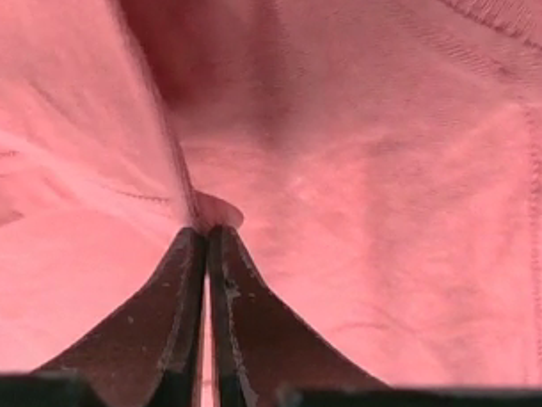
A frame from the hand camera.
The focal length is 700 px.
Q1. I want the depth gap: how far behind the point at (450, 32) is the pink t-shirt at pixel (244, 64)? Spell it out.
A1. Two centimetres

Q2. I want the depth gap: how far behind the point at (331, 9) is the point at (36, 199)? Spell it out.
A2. Nine centimetres

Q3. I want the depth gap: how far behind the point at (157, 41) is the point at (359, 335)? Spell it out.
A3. Seven centimetres

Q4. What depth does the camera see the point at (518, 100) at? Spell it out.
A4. Fourteen centimetres

